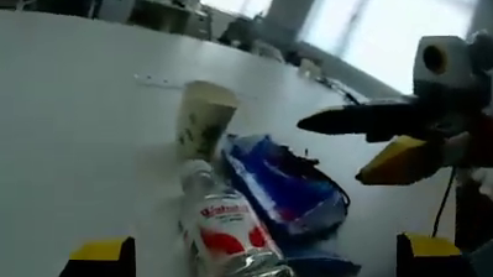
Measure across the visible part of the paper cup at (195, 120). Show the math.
Physical size ≈ 5.6 cm
Opposite edges: (178, 116), (226, 127)
Size in the image = √((226 - 178)² + (127 - 116)²) = 49 px
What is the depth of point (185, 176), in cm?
22.4
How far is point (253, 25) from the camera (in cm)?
256.7
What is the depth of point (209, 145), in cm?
29.5
